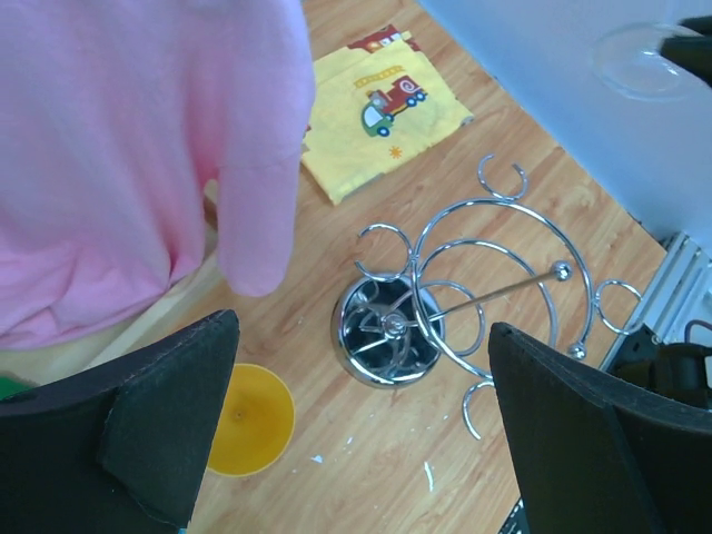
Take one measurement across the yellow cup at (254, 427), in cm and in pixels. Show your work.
Real size ≈ 7.9 cm
Edge pixels: (242, 475), (270, 372)
Size in the image = sqrt((270 - 242)^2 + (475 - 372)^2) = 107 px
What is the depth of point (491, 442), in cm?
55.5
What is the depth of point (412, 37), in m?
0.707
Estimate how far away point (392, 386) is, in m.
0.528
